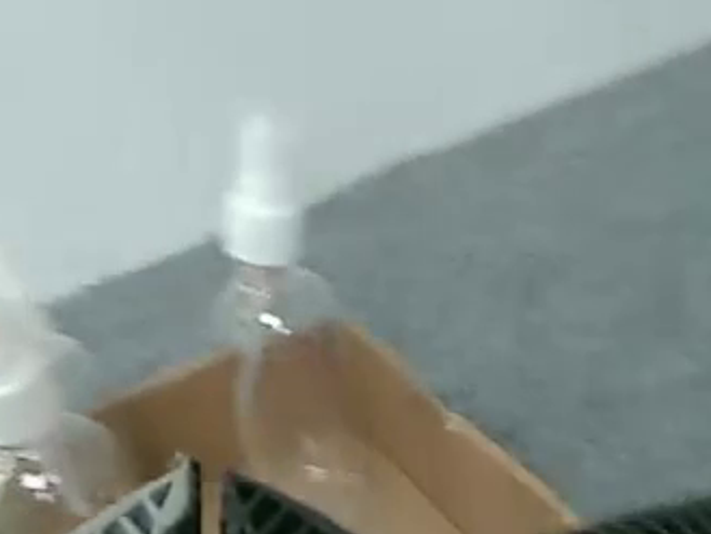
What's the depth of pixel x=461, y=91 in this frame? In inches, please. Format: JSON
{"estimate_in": 27.0}
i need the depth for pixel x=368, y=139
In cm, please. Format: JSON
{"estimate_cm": 66.7}
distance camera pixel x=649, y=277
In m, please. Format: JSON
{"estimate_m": 0.529}
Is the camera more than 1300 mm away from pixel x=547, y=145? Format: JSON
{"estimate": false}
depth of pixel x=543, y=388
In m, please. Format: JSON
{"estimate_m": 0.473}
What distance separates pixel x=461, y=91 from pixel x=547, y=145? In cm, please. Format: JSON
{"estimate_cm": 7.4}
